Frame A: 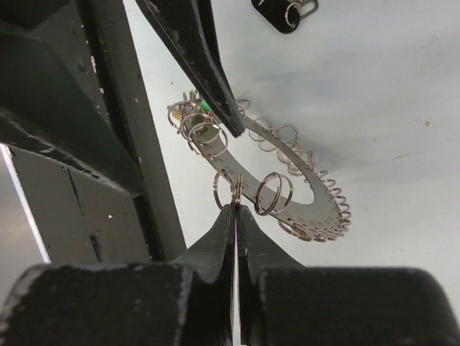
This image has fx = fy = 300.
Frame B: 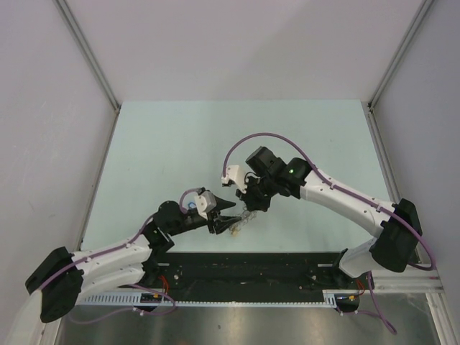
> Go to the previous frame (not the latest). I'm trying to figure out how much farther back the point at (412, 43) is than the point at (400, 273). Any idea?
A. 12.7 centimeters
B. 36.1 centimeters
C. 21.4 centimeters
C
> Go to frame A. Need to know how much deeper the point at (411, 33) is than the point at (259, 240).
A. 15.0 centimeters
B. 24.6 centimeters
A
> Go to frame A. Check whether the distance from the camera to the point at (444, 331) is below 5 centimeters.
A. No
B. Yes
B
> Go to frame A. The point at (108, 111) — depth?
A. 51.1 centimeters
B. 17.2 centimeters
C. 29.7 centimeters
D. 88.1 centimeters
C
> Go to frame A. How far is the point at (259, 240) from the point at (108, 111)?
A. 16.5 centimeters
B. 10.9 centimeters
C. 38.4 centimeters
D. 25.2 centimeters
D
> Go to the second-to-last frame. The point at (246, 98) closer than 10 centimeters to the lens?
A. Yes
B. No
B
